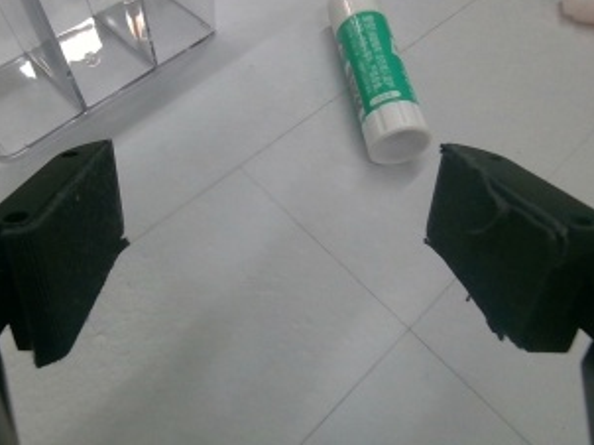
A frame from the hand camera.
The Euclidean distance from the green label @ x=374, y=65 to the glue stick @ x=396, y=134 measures 36 millimeters.
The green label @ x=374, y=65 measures 21 millimeters across.
